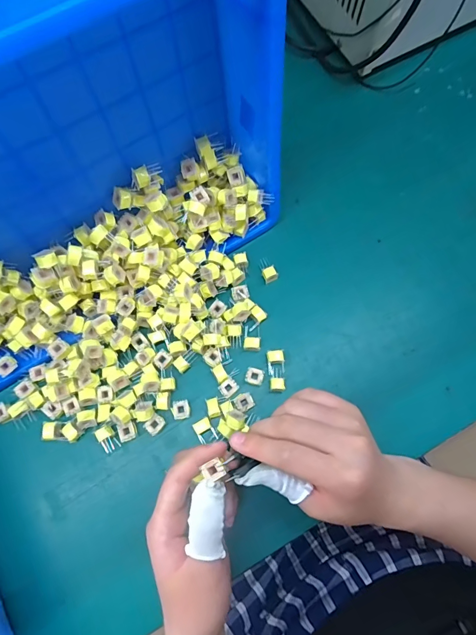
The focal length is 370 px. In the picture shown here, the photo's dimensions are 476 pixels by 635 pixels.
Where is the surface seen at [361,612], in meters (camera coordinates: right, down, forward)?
(0.119, 0.284, 0.361)

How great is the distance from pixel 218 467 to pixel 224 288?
0.17 metres

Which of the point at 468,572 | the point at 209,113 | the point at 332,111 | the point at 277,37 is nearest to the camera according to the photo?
the point at 277,37

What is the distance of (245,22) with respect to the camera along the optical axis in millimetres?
244

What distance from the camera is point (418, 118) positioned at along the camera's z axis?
45.8cm

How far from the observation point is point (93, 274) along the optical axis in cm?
31.5

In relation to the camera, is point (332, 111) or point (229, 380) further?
point (332, 111)

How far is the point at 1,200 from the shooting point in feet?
0.91

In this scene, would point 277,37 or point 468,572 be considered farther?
point 468,572

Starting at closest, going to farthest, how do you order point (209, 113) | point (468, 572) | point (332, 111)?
point (209, 113) → point (468, 572) → point (332, 111)

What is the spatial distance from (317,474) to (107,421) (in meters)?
0.19

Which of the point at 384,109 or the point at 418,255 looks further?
the point at 384,109

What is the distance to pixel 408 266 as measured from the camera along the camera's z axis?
399 millimetres

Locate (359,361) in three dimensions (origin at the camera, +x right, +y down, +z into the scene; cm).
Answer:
(12.0, 4.3, 36.8)

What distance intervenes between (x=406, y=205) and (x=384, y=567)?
38.4cm

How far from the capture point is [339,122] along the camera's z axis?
0.47 metres

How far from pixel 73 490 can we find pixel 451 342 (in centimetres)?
38.4

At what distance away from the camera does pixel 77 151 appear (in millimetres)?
281

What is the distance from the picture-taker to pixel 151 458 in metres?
0.34

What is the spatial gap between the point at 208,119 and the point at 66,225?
155 mm

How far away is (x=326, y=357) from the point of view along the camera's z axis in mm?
365

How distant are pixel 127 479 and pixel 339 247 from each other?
320 millimetres

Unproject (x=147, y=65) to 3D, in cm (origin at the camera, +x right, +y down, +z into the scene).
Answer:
(-6.3, -17.6, 26.2)
